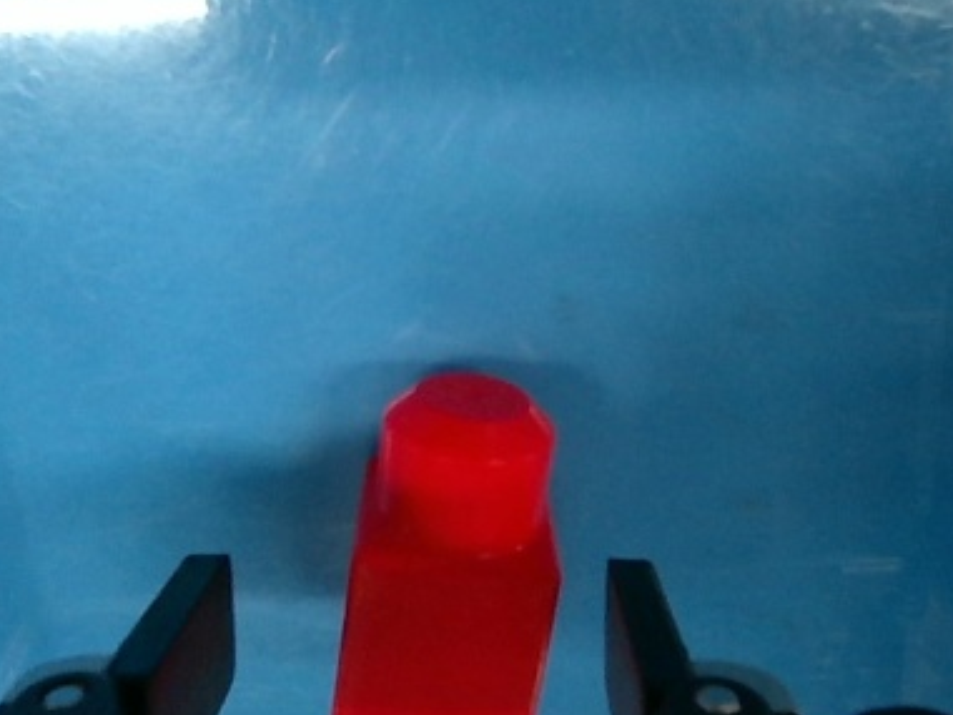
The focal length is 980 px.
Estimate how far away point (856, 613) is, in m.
0.181
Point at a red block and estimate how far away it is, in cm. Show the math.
Position in the image: (450, 603)
Edge pixels: (353, 560), (559, 586)
Size in pixels = sqrt((559 - 353)^2 + (586 - 560)^2) = 208 px
Real size ≈ 3.1 cm
Depth = focal length * real size / size in pixels = 980 * 3.1 / 208 = 14.6 cm
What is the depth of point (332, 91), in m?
0.151
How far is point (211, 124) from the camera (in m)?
0.152
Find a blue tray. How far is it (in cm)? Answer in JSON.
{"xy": [46, 292], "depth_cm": 15.9}
